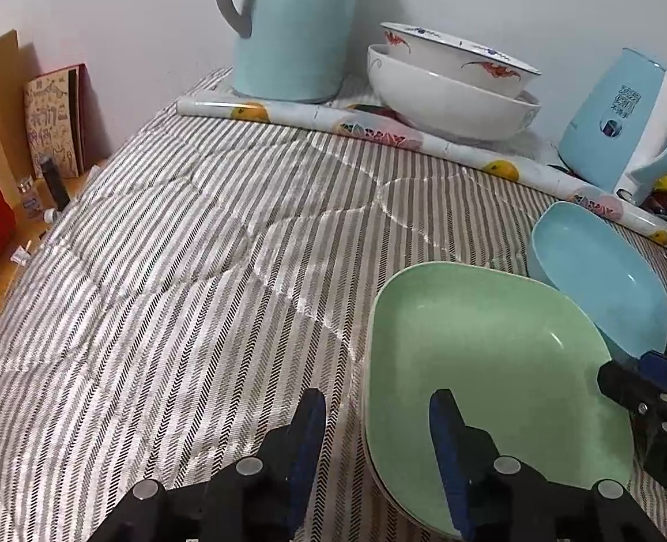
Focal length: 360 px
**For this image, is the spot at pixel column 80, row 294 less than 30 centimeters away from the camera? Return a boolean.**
true

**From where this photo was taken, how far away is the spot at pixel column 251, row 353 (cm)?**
17.2 centimeters

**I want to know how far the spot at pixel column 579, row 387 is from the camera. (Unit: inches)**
6.1 inches

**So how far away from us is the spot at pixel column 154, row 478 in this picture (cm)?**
12.4 centimeters

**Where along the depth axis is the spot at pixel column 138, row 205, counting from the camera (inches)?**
9.2 inches

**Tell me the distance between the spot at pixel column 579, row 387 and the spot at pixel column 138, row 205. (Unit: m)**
0.315 meters

